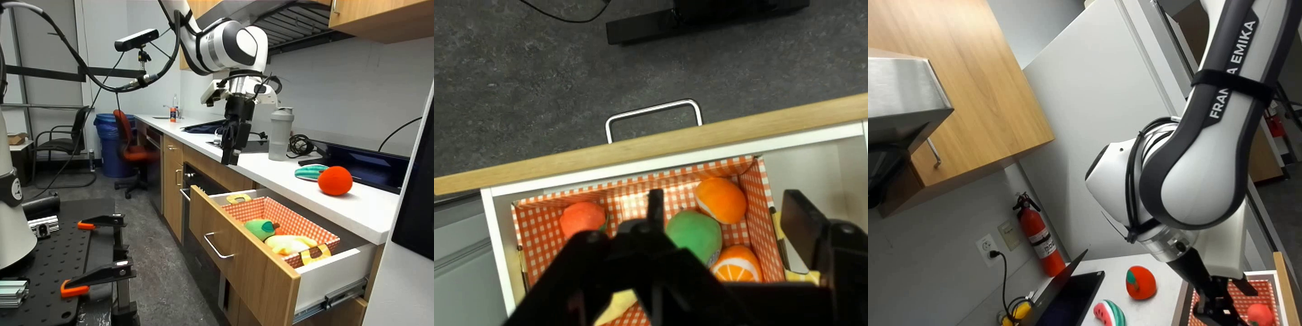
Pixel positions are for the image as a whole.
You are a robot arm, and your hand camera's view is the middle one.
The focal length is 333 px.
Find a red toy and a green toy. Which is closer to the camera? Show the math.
Red toy: pixel (583, 217), depth ≈ 38.9 cm
Green toy: pixel (693, 234), depth ≈ 33.7 cm
Comparison: 33.7 < 38.9
Closer to the camera: green toy
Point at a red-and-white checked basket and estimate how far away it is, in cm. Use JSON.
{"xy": [763, 205], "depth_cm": 29.7}
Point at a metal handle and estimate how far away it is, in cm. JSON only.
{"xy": [654, 109], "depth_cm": 35.5}
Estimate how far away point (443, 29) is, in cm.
137.0
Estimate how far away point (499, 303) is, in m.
0.50
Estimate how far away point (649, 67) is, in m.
1.16
